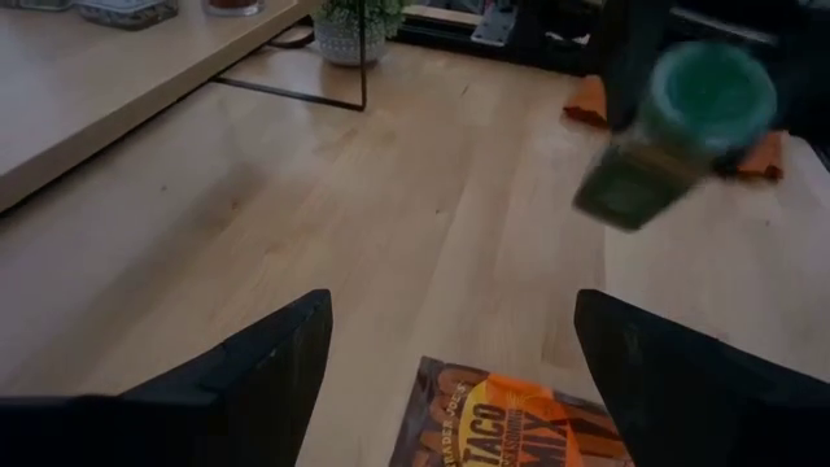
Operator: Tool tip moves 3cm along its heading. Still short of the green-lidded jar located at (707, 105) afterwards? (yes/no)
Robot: yes
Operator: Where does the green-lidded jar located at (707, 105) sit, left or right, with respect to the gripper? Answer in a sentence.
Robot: To line up with the green-lidded jar located at (707, 105), the gripper must shift right.
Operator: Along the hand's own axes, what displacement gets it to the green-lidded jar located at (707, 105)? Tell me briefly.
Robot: Move the gripper 10.2cm right, 4.8cm up and 7.3cm forward.
